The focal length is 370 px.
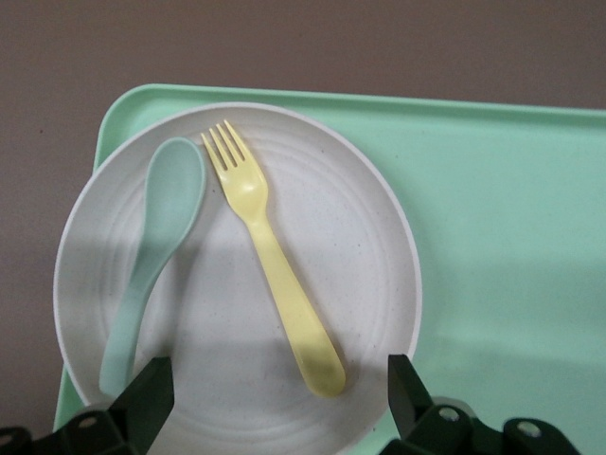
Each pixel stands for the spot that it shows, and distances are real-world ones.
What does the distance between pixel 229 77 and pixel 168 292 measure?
0.137 m

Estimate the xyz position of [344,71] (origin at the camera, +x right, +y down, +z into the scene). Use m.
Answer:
(0.023, -0.094, 0.217)

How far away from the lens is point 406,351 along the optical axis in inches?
6.91

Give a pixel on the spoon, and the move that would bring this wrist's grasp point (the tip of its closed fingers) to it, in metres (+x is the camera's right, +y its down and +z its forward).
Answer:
[151,256], offset (-0.075, -0.045, 0.038)

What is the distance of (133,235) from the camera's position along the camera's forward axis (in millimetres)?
216

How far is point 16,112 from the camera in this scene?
0.818 ft

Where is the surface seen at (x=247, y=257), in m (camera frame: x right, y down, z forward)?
(-0.033, 0.016, 0.209)

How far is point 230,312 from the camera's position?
21.0cm

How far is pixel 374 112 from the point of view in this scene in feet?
0.680

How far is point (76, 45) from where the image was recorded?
0.805 ft

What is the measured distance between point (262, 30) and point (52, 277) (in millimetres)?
208

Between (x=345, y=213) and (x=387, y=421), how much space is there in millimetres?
117

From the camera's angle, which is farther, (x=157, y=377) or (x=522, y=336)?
(x=522, y=336)

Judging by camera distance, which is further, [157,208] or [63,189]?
[63,189]

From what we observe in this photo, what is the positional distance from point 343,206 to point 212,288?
89mm

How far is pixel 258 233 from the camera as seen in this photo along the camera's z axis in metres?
0.202

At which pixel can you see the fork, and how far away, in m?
[276, 276], 0.200 m

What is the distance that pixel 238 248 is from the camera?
21.1 centimetres

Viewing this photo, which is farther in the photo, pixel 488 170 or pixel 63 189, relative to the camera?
pixel 63 189

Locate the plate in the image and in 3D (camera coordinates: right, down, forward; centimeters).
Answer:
[368, 276], at (3.5, 2.6, 20.0)
